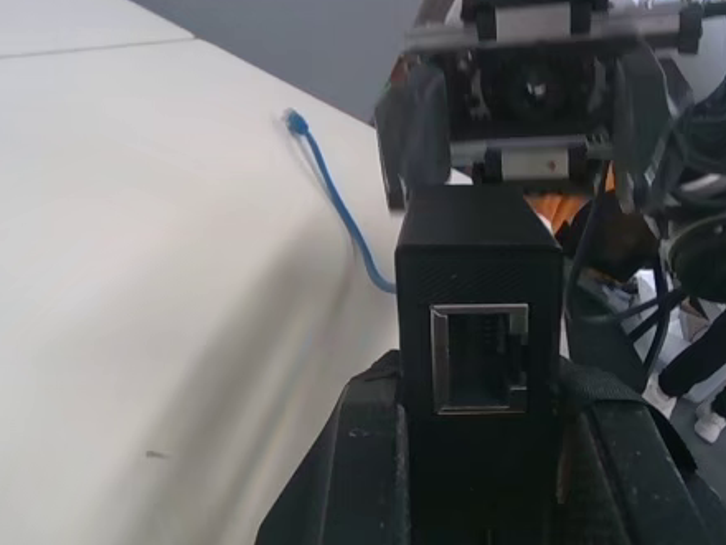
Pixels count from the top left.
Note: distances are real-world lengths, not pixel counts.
### Q: distance between the point at (698, 165) and the point at (665, 478)?
276 millimetres

### I'm trying to figure out if the point at (32, 426) or the point at (332, 218) is closer to the camera. Which?
the point at (32, 426)

### How far away from the viewer does the point at (456, 235) sit?
82 millimetres

### How far is the point at (32, 426) away from the point at (122, 337)?
53 millimetres

